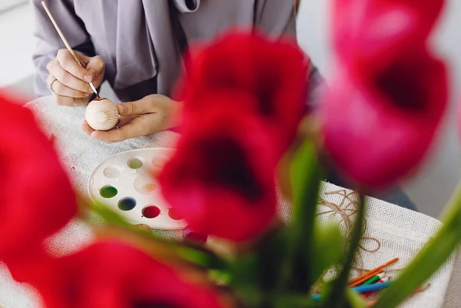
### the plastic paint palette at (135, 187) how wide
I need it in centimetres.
Around 14.7 cm across.

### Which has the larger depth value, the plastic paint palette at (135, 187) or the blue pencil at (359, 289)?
It would be the plastic paint palette.

